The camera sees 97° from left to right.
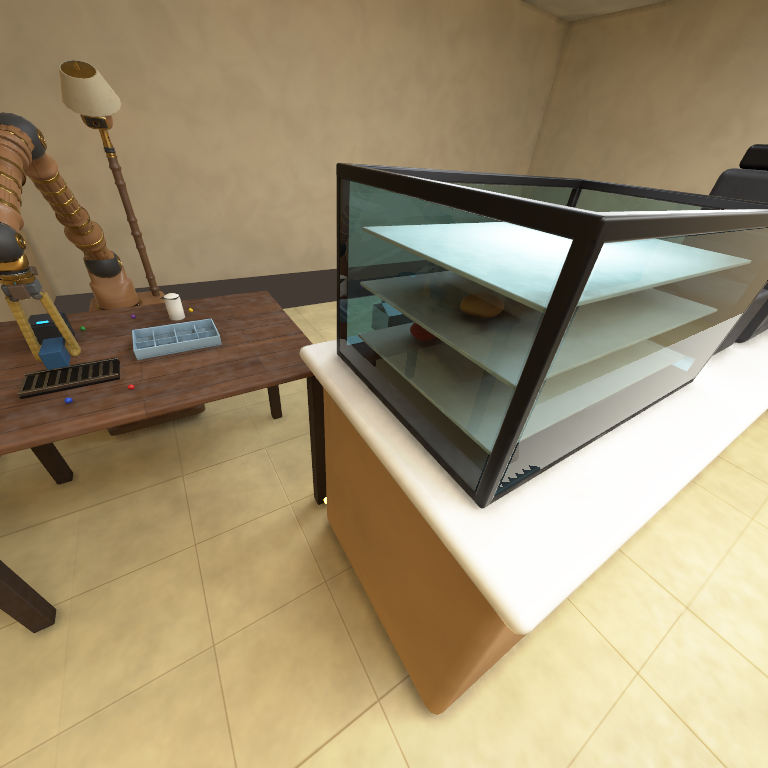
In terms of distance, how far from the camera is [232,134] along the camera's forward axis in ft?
11.597

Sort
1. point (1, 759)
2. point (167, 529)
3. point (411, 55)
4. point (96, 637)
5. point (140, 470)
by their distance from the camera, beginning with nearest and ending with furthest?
1. point (1, 759)
2. point (96, 637)
3. point (167, 529)
4. point (140, 470)
5. point (411, 55)

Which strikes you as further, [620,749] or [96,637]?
[96,637]

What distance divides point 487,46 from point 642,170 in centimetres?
267.0

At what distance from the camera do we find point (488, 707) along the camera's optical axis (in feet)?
3.785

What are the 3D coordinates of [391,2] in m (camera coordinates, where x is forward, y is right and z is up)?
(3.658, 0.082, 4.162)

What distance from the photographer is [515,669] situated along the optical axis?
4.086 feet

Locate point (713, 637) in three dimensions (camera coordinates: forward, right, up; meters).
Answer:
(1.386, 1.362, -1.048)

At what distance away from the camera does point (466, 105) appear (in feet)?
15.457

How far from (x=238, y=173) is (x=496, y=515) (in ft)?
14.566

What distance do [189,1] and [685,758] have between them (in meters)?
5.576

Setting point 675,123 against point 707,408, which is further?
point 675,123

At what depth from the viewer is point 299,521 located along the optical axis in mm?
1655

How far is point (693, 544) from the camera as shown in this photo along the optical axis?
5.671 ft

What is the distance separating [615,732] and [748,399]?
46.74 inches

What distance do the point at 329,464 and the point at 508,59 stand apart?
620.3cm

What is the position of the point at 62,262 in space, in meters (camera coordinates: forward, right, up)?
(3.361, -3.222, 1.218)

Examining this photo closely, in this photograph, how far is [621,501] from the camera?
69.7 cm

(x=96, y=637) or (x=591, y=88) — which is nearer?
(x=96, y=637)

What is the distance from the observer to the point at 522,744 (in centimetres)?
108.7

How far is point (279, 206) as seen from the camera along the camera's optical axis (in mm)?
4132

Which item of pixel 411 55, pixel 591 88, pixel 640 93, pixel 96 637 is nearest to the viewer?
pixel 96 637

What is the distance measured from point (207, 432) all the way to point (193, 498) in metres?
0.489
